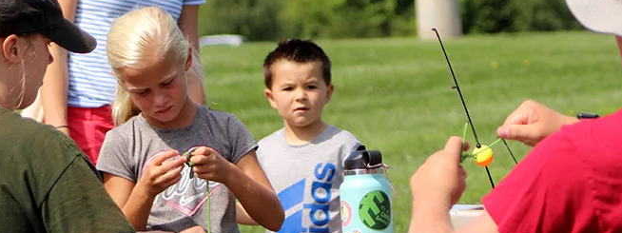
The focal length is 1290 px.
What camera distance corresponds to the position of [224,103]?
1795 cm

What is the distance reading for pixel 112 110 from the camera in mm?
4790

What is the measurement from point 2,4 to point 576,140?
1502mm

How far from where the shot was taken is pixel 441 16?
31626 millimetres

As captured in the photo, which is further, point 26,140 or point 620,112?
point 26,140

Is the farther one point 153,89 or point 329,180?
point 329,180

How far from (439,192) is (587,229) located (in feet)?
1.17

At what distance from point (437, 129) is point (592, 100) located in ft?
10.4

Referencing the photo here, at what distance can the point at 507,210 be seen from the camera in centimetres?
254

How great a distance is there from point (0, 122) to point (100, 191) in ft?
1.00

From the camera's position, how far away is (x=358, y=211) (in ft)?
12.2

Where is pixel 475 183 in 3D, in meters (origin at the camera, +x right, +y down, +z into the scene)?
(1.46, 0.59, 11.45)

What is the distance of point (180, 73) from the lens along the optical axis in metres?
4.31

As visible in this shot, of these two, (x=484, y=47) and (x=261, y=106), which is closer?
(x=261, y=106)

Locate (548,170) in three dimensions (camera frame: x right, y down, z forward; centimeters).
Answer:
(46, 11, 250)

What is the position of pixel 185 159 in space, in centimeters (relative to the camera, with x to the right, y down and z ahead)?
(-35, 12, 365)

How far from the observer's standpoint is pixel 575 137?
2.51 meters

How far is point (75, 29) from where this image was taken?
355 cm

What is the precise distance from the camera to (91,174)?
3093 millimetres

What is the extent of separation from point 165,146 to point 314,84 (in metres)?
1.32

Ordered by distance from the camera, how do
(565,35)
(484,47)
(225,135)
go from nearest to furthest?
(225,135) < (484,47) < (565,35)

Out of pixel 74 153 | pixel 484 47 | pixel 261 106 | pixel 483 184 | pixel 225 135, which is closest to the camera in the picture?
pixel 74 153

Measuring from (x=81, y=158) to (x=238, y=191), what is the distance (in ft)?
3.05
